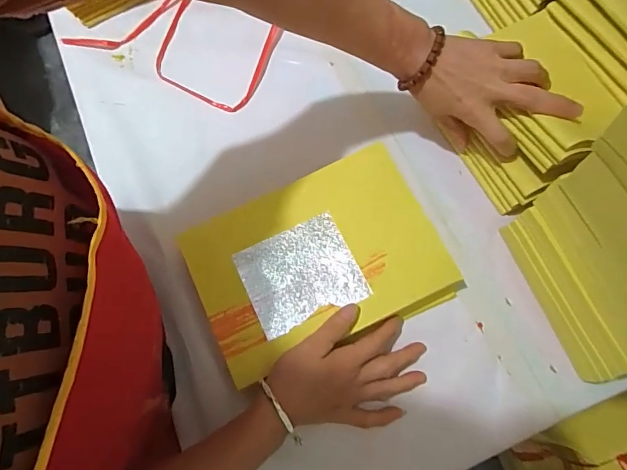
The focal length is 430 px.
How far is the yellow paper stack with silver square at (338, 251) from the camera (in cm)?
42.2
